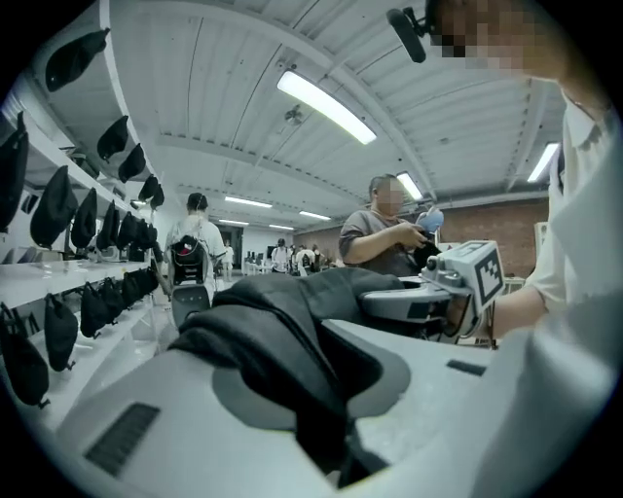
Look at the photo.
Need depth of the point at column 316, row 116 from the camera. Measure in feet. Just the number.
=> 4.9
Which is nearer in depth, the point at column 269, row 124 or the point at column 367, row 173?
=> point at column 269, row 124
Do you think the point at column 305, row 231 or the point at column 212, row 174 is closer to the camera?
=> point at column 212, row 174
